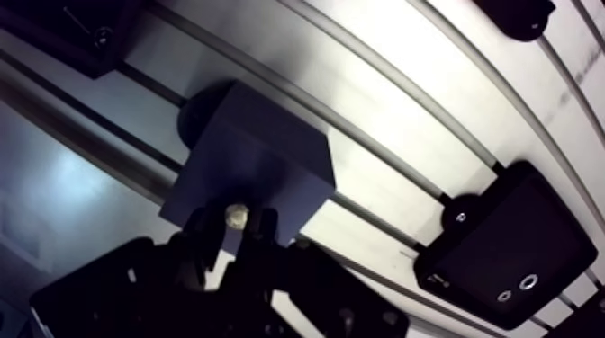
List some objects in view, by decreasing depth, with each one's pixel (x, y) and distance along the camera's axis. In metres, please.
silver ring: [528, 283], 0.314 m
dark blue box: [249, 148], 0.171 m

